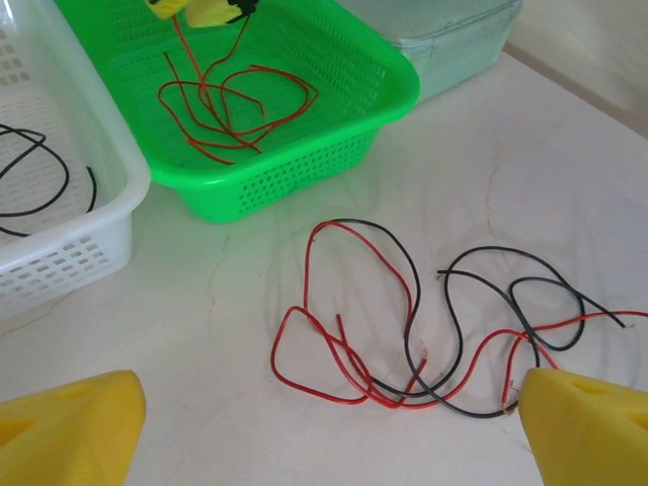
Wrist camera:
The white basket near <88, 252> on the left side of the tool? Yes
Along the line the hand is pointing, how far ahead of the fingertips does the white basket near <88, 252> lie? 16.6 cm
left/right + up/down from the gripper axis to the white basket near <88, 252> Left: 16.1 cm, then down: 4.9 cm
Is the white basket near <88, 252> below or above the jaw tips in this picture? Above
